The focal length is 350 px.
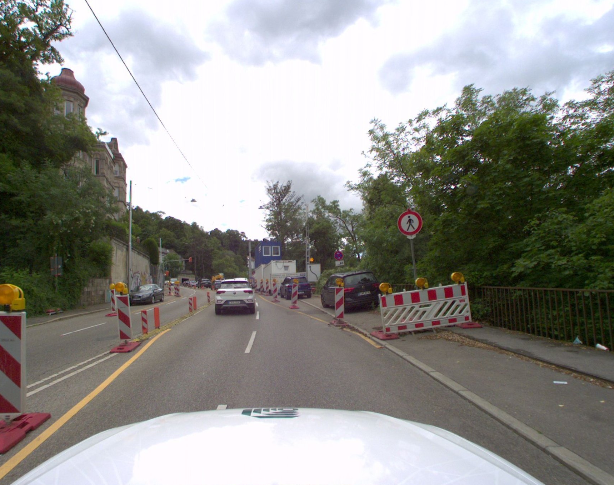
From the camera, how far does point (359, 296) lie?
46.2 ft

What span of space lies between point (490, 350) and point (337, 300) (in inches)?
229

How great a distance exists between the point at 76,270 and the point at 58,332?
10.4 metres

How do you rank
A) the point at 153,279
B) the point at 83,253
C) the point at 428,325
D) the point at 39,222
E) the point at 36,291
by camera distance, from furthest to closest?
the point at 153,279
the point at 83,253
the point at 39,222
the point at 36,291
the point at 428,325

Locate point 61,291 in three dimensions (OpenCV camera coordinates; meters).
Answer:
(-13.85, 2.68, 17.83)

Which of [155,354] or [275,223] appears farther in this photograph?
[275,223]

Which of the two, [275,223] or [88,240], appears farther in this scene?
[275,223]

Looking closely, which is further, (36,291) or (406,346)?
(36,291)

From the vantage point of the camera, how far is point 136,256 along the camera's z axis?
1207 inches

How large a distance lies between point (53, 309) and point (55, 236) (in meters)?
4.57

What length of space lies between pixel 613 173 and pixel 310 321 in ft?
28.6

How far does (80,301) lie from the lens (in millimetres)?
19147

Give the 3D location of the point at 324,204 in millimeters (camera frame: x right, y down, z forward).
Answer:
(1500, -3456, 34255)

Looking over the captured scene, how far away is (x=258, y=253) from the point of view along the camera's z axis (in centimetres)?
4382

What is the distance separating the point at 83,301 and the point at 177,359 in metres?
17.3

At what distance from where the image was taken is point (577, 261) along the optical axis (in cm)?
708

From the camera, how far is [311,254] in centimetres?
3867

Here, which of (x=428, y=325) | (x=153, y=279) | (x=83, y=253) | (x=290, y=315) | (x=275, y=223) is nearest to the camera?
(x=428, y=325)

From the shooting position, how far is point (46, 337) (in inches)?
368

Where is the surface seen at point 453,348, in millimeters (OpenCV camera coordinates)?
(2687, 1977, 6669)

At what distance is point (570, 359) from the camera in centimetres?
531

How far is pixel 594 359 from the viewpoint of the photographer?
17.3 ft

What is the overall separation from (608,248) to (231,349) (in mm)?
7818
